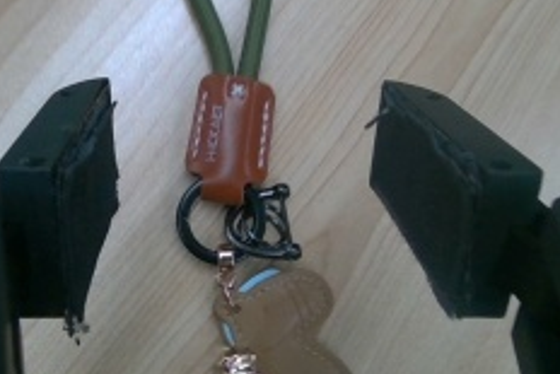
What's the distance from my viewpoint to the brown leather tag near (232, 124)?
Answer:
Depth: 16.4 centimeters.
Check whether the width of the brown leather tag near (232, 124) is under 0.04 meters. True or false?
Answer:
True
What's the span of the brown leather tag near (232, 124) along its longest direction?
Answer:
Roughly 4.0 centimeters at its longest.
